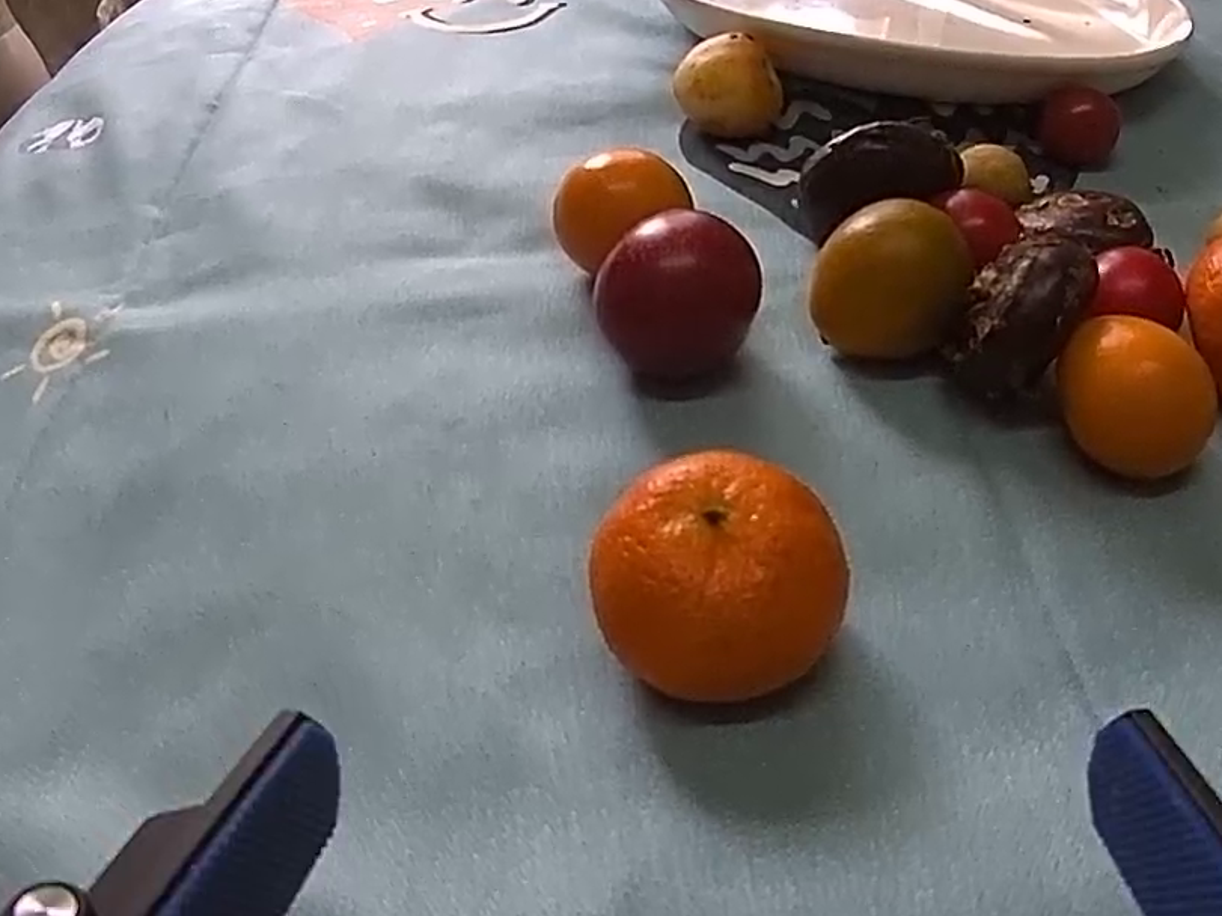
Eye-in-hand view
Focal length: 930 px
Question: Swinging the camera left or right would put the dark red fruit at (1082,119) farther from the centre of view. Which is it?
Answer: Left.

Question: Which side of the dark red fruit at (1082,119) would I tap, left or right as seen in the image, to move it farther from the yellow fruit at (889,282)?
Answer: Left.

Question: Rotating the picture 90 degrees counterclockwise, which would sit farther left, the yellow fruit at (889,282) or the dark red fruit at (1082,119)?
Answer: The dark red fruit.

